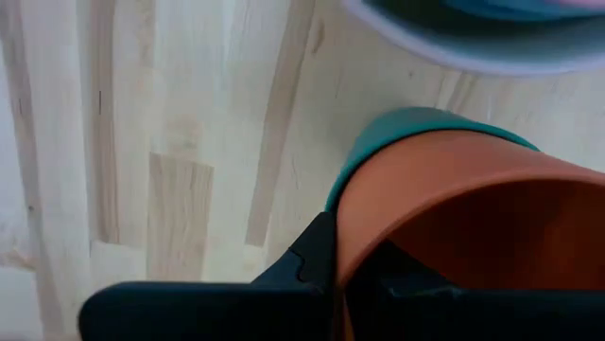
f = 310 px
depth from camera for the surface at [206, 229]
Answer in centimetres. 23.0
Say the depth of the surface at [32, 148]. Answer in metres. 0.207
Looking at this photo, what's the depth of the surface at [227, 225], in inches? 9.0
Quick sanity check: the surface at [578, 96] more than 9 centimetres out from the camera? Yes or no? Yes
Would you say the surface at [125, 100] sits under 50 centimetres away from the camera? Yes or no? Yes
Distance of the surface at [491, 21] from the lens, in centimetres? 16.3
